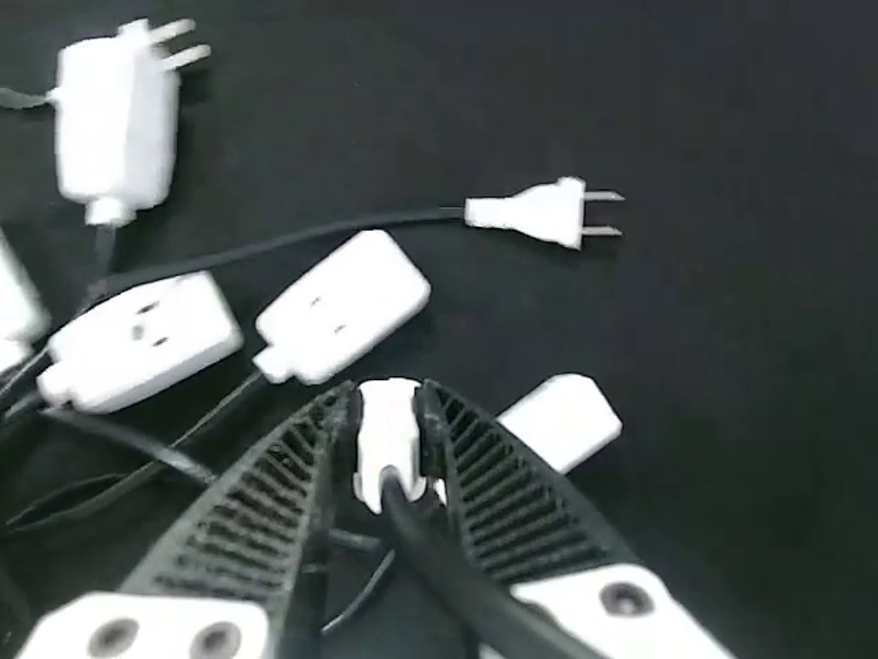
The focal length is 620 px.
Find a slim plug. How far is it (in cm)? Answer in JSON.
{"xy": [541, 213], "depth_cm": 22.4}
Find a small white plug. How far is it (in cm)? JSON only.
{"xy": [388, 440], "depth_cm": 12.1}
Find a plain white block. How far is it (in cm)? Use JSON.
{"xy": [556, 419], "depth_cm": 19.0}
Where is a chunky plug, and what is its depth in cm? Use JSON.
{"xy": [115, 89], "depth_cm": 21.5}
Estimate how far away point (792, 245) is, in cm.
23.8
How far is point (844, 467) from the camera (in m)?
0.21
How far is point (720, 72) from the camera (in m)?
0.26
